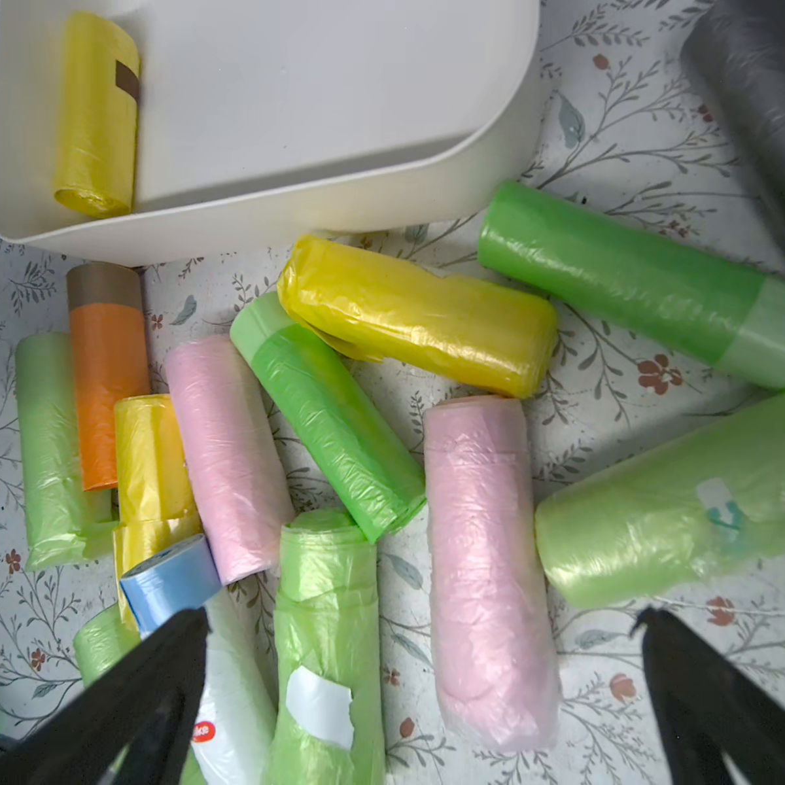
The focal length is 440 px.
Are the fingertips left or right of the pink roll at pixel 488,564 from this viewpoint? left
Picture the gripper moving 2 inches forward the way it points: would its fingertips end up past the pink roll at pixel 488,564? True or false? false
